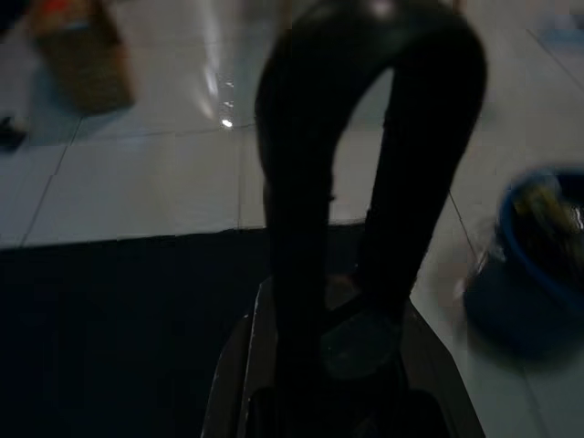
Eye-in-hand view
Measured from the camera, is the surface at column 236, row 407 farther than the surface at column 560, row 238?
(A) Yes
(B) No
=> B
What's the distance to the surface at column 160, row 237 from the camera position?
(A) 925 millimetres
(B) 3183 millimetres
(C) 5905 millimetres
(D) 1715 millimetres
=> A
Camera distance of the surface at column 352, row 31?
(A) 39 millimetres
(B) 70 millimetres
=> B
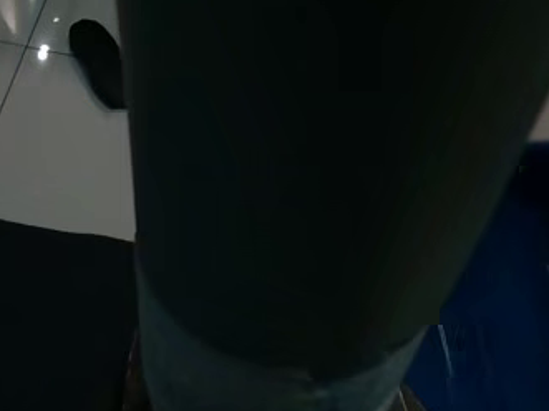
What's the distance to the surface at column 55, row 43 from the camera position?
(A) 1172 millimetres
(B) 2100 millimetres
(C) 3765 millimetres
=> A
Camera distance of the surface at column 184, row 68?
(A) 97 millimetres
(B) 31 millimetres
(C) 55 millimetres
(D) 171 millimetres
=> C
